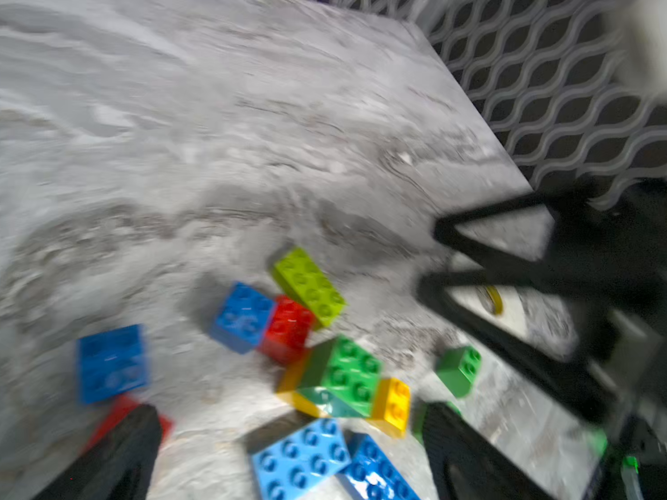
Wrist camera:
The longest side of the blue square brick near (308, 456) is approximately 6 cm.
From the viewpoint of this photo, the green square brick near (338, 384) is 16 cm away.
